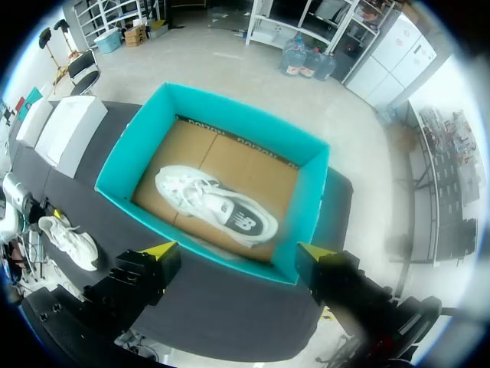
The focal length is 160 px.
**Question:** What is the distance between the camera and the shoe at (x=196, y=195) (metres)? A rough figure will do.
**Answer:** Looks like 0.31 metres.

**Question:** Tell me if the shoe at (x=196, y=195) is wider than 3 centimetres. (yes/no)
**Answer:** yes

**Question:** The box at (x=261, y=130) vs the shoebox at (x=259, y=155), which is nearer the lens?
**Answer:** The box is the nearer one.

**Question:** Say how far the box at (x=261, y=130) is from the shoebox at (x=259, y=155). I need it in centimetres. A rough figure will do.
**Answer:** approx 9 centimetres

